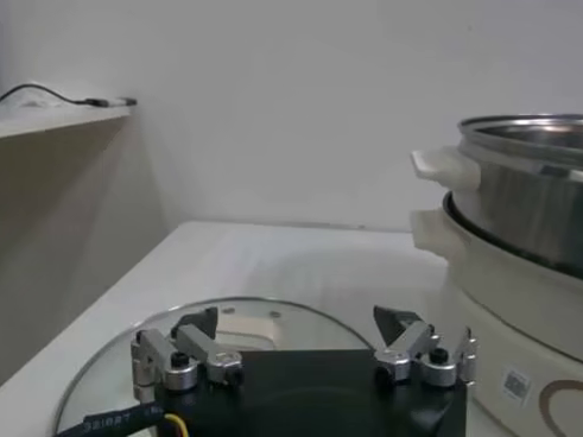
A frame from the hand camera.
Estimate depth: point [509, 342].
28.1 centimeters
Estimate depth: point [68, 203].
75.6 centimeters
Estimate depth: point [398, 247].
62.2 centimeters
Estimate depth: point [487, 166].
27.9 centimeters
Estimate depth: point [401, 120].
62.8 centimeters
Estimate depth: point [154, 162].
70.7 centimeters
